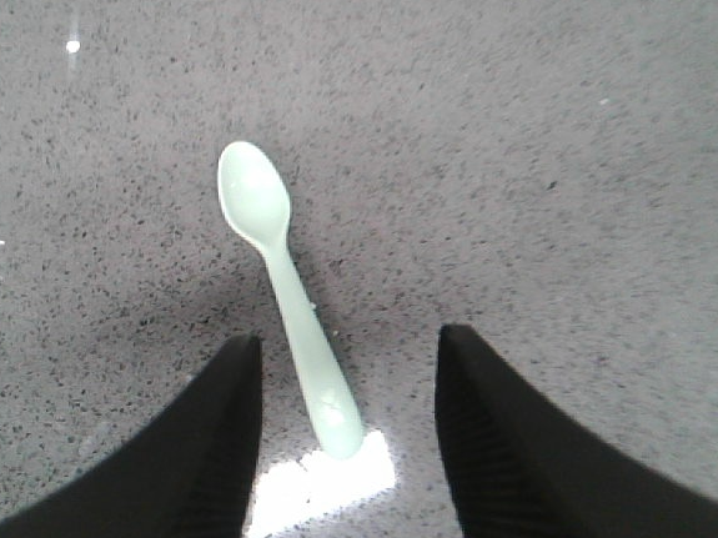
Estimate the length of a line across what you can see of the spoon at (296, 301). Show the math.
Real size: about 15.6 cm
Edges: (230, 143), (358, 449)
Size in the image = sqrt((358 - 230)^2 + (449 - 143)^2) = 332 px
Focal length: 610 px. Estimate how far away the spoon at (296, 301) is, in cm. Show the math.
Distance = focal length * real size / size in the image = 610 * 15.6 / 332 = 28.7 cm
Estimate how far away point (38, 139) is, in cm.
29.6
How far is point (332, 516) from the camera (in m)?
0.279
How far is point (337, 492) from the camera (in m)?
0.281
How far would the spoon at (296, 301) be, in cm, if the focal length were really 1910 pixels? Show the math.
Distance = focal length * real size / size in the image = 1910 * 15.6 / 332 = 89.7 cm
